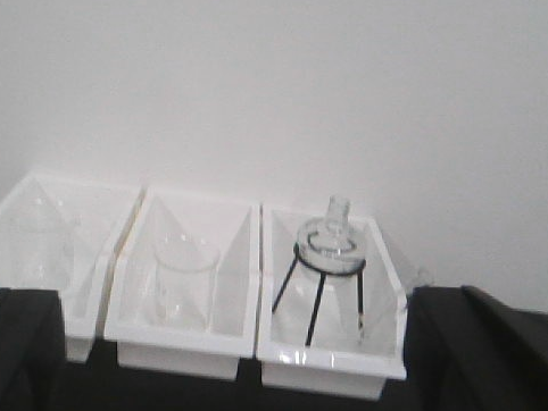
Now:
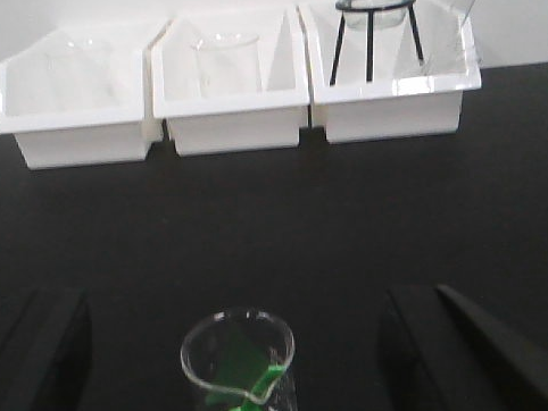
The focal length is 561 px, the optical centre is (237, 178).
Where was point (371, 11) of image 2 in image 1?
[323, 273]
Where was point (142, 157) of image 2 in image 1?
[84, 360]
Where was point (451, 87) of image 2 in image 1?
[378, 372]
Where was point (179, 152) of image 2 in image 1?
[120, 363]
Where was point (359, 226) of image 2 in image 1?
out of view
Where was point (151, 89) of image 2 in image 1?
[107, 301]
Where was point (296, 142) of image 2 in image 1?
[233, 377]
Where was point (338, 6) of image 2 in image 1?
[296, 255]
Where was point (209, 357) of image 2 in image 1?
out of view
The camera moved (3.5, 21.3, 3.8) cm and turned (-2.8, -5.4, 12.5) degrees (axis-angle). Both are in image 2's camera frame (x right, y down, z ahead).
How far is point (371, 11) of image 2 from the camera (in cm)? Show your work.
Match in image 1: (323, 273)
Lens distortion: small
Without the rotation = (323, 273) rotated by (2.8, 5.4, -12.5) degrees = (393, 220)
Disparity in y = 220 - 11 = 209 px
Pixels from centre = 220 - 178 = 42 px
Depth = (focal length × move down - pixels from centre × move ahead) / disparity = (561 × 21.3 - 42 × 3.8) / 209 = (11949.3 - 159.6) / 209 = 11789.7 / 209 = 56.4 cm
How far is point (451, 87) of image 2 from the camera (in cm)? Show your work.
Match in image 1: (378, 372)
Lens distortion: small
Without the rotation = (378, 372) rotated by (2.8, 5.4, -12.5) degrees = (470, 306)
Disparity in y = 306 - 87 = 219 px
Pixels from centre = 306 - 178 = 128 px
Depth = (focal length × move down - pixels from centre × move ahead) / disparity = (561 × 21.3 - 128 × 3.8) / 219 = (11949.3 - 486.4) / 219 = 11462.9 / 219 = 52.3 cm
